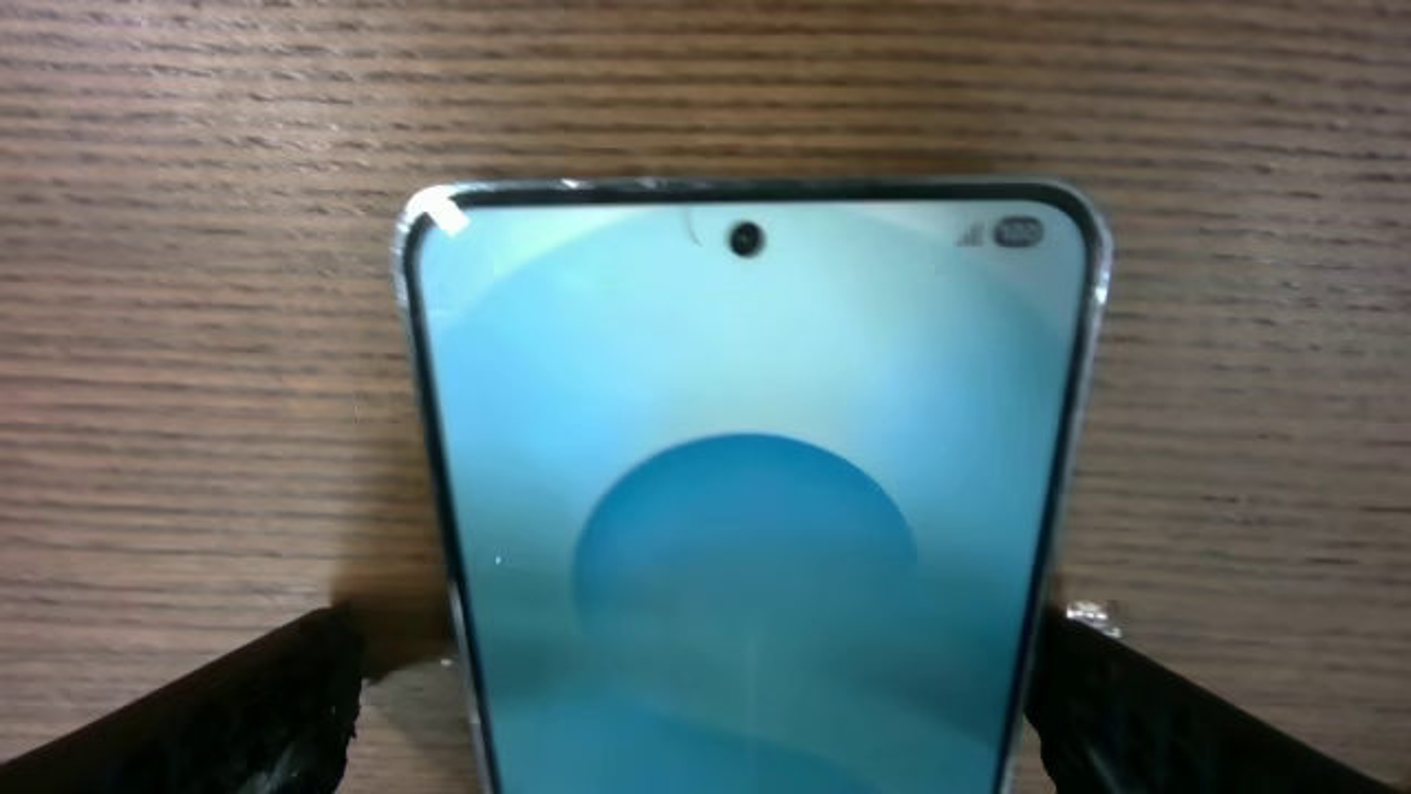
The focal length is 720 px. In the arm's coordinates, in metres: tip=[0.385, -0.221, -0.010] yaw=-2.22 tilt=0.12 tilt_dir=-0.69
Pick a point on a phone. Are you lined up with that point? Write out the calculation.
Phone: pixel (752, 371)
Going straight down, the gripper lands at: (699, 652)
Gap right in the picture: about 0.005 m
Gap up in the picture: about 0.041 m
Picture right, in the arm's axes = (cos(yaw), sin(yaw)) = (cos(-2.22), sin(-2.22)) = (-0.605, -0.797)
Picture up, in the arm's axes = (-sin(yaw), cos(yaw)) = (0.797, -0.605)
Move = gap right * picture right + gap up * picture up = 0.005 * (-0.605, -0.797) + 0.041 * (0.797, -0.605) = (0.030, -0.029) m
Goal = tip + move = (0.385, -0.221) + (0.030, -0.029) = (0.415, -0.250) m
Distance to move = sqrt(0.030^2 + (-0.029)^2) = 0.042 m
Lined up (within 0.02 m)? 0.042 >= 0.02, so no
